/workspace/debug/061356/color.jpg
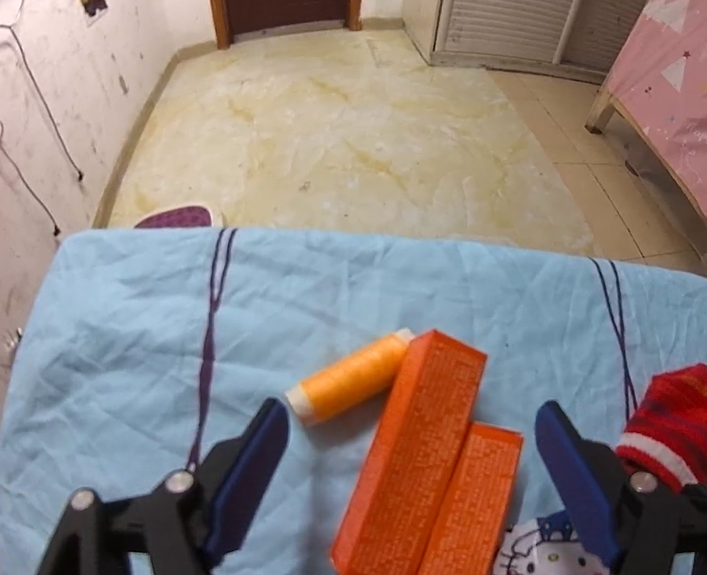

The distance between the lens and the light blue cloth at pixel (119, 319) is 0.168 m.
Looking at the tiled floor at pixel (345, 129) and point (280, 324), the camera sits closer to point (280, 324).
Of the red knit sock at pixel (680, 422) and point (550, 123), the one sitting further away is point (550, 123).
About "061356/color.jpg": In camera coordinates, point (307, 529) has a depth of 0.124 m.
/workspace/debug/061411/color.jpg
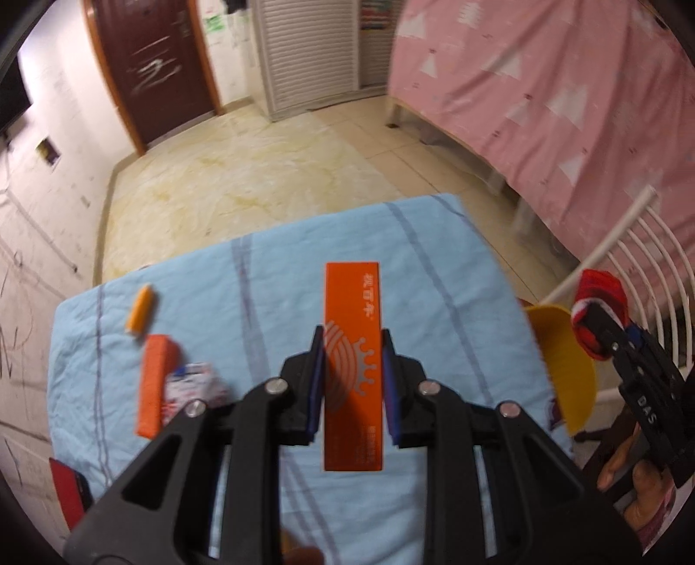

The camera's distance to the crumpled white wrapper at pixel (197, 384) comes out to 0.159 m.
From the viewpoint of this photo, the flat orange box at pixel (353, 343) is 0.106 m away.
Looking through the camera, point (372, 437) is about 0.091 m away.
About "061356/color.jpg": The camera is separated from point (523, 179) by 1.286 m.
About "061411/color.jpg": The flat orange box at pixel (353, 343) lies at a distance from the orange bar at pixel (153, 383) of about 0.182 m.
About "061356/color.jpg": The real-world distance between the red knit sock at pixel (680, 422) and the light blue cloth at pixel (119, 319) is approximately 0.270 m.
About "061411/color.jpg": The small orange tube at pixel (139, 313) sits 0.201 m from the camera.
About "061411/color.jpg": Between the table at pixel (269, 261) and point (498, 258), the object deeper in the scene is point (498, 258).
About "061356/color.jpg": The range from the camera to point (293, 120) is 1.481 m.
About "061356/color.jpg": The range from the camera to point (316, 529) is 0.124 m.
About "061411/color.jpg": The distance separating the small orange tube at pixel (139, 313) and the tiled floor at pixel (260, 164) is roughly 1.532 m.
